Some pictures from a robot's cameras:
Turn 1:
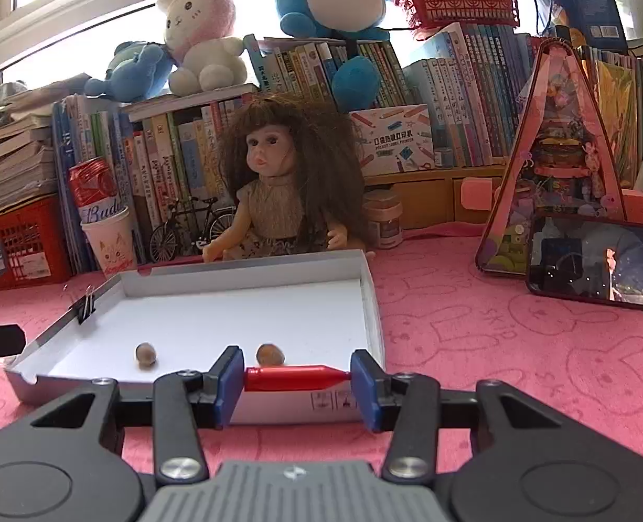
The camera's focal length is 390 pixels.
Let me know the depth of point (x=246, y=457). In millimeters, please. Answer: 206
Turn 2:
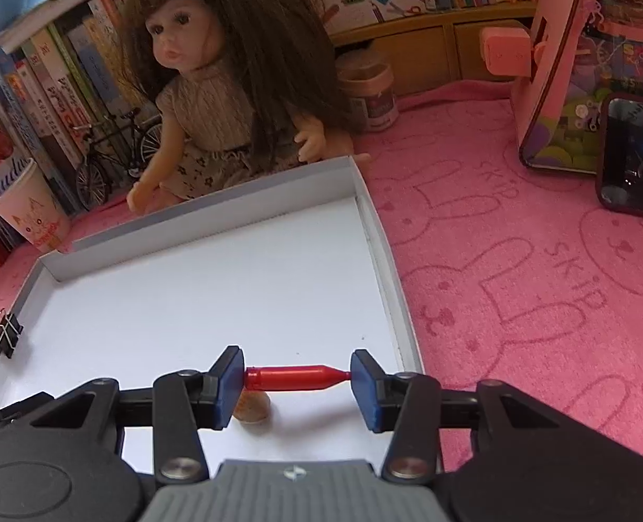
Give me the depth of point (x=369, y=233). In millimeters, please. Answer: 251
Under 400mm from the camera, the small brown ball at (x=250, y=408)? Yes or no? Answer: Yes
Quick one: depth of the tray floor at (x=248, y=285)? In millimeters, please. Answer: 252
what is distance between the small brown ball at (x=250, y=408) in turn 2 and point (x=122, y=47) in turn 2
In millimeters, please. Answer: 323
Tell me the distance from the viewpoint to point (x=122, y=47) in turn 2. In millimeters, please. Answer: 284
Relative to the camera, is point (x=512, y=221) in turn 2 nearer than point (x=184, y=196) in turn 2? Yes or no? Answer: Yes
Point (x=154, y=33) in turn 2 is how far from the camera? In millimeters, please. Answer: 259
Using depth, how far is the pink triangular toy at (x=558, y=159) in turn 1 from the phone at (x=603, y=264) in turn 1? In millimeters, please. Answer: 115
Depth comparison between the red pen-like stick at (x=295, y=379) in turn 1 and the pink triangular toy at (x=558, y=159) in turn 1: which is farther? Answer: pink triangular toy
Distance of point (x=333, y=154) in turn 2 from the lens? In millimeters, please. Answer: 297
